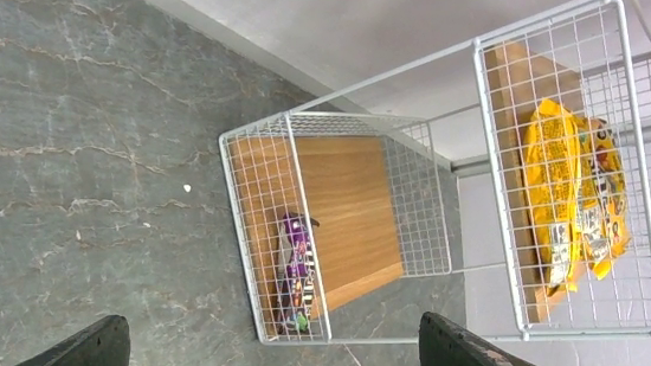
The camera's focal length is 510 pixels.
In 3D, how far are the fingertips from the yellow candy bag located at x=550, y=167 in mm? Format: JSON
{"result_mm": 257}
